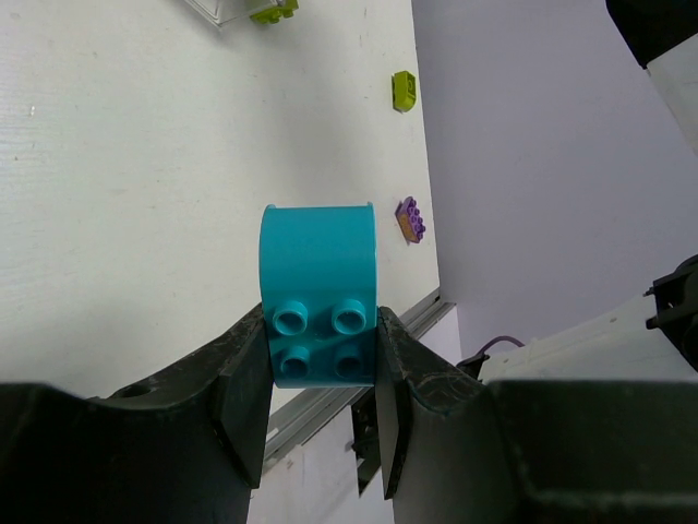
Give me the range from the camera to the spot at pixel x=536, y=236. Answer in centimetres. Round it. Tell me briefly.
Around 71 centimeters.
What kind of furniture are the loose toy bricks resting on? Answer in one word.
Table
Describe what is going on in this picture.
A black robot gripper is holding a teal toy brick with four studs above a pale tabletop. A green brick and a purple and orange-brown brick lie near the table's edge, and part of a clear container with something green beside it shows at the top. White and black equipment, possibly parts of a robot arm, is visible on the right.
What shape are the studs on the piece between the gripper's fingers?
Round, hollow cylinders
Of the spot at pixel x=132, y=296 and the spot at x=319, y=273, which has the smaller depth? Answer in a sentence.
It looks like the spot at x=319, y=273 is nearer.
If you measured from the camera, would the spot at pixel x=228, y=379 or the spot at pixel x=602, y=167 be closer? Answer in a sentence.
It's the spot at pixel x=228, y=379.
